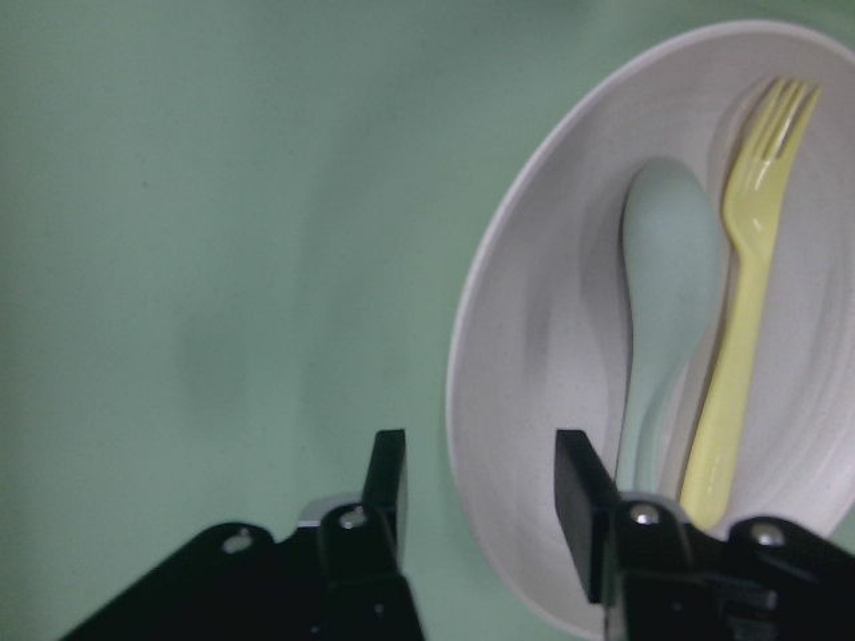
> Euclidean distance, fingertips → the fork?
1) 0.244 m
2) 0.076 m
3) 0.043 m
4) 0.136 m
4
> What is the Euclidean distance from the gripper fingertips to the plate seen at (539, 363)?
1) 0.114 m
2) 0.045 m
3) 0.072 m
2
